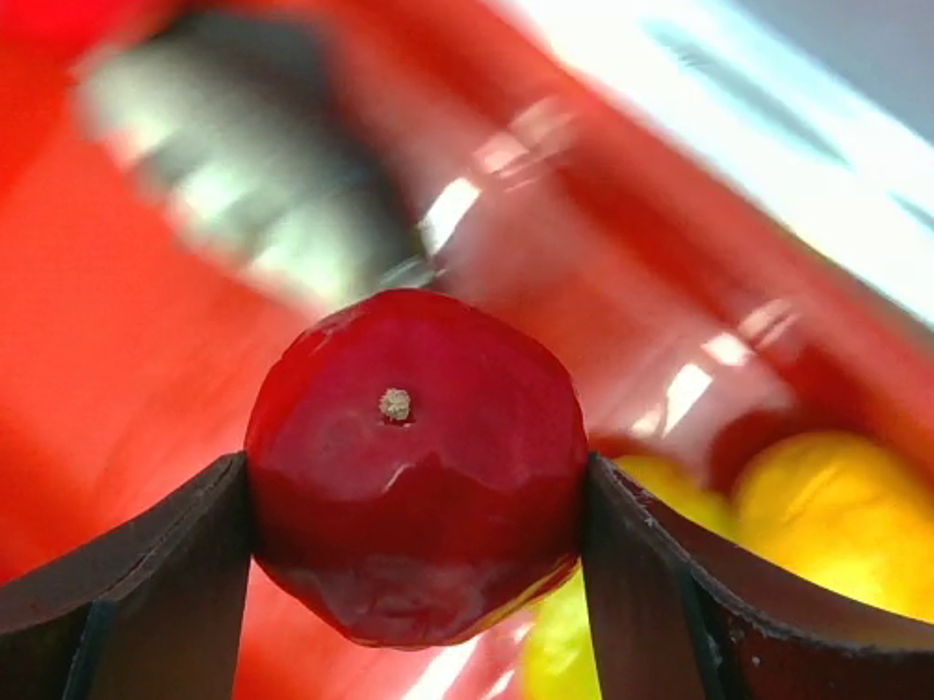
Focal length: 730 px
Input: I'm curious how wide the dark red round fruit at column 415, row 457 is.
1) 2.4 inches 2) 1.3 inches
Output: 1
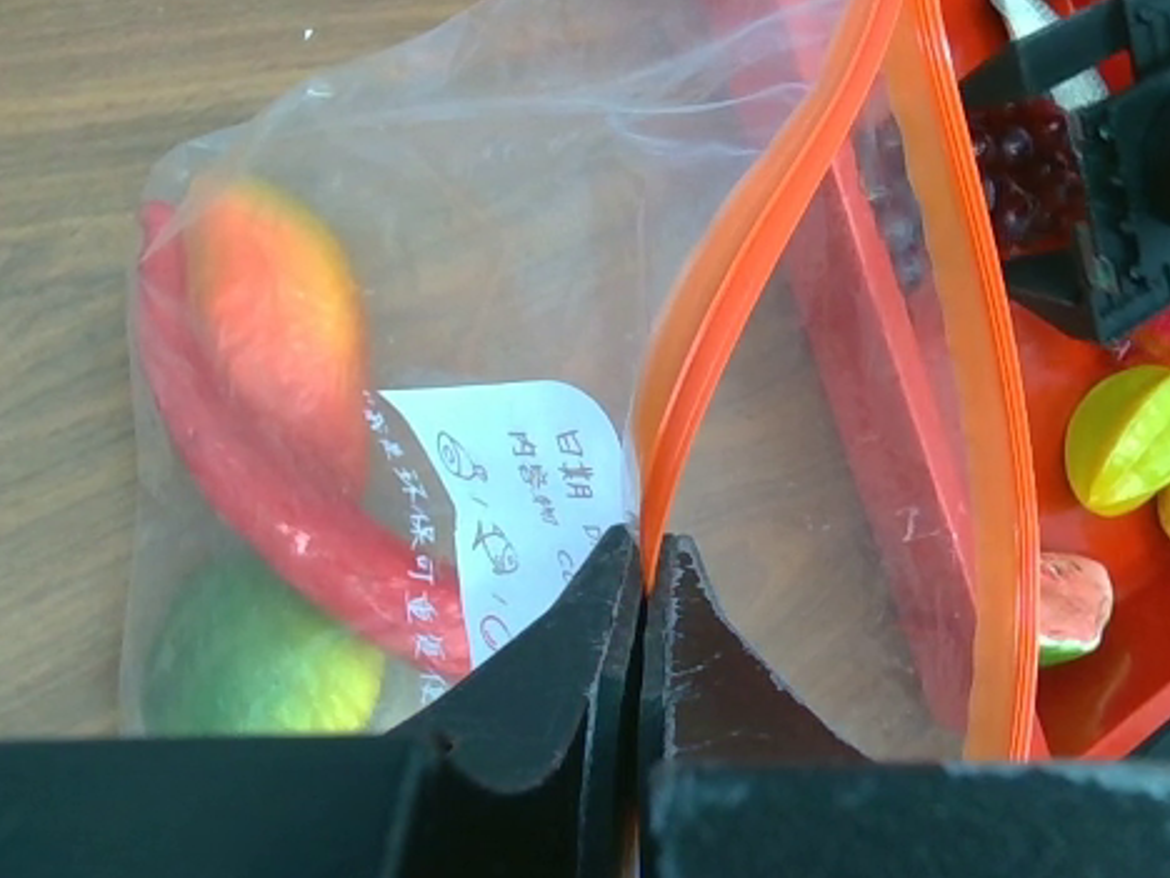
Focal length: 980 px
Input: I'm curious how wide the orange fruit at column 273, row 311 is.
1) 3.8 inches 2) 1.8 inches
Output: 2
